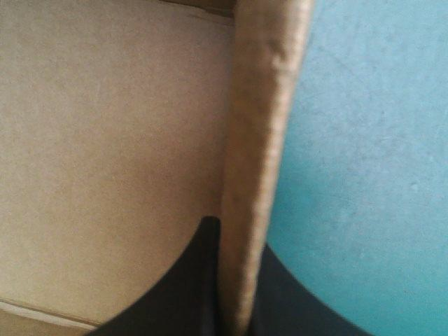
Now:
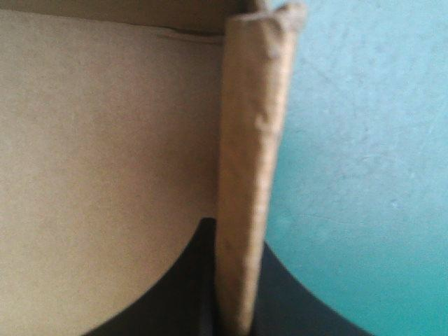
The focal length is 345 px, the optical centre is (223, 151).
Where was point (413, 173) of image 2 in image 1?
[431, 156]
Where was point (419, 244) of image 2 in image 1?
[444, 231]
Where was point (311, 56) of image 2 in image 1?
[327, 45]
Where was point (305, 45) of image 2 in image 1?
[322, 36]
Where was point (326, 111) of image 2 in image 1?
[343, 95]
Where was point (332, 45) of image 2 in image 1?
[346, 36]
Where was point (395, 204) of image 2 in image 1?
[415, 187]
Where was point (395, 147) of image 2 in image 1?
[411, 129]
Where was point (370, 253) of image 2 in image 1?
[393, 239]
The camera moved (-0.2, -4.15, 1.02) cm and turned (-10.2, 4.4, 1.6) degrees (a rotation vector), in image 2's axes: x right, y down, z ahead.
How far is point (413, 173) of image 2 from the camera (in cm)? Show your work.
Match in image 1: (431, 156)
Lens distortion: small
With the camera's turn undone = (431, 156) rotated by (10.2, -4.4, -1.6) degrees = (398, 90)
Parallax in y = 90 - 173 = -83 px
Pixels from centre = 90 - 151 = -61 px
Depth = (focal length * move down - pixels from centre * move ahead) / parallax = (345 * (-4.15) - (-61) * 1.02) / (-83) = (-1431.75 - (-62.22)) / (-83) = -1369.53 / (-83) = 16.5 cm
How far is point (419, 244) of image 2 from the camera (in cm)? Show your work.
Match in image 1: (444, 231)
Lens distortion: small
With the camera's turn undone = (444, 231) rotated by (10.2, -4.4, -1.6) degrees = (405, 161)
Parallax in y = 161 - 244 = -83 px
Pixels from centre = 161 - 151 = 10 px
Depth = (focal length * move down - pixels from centre * move ahead) / parallax = (345 * (-4.15) - 10 * 1.02) / (-83) = (-1431.75 - 10.2) / (-83) = -1441.95 / (-83) = 17.4 cm
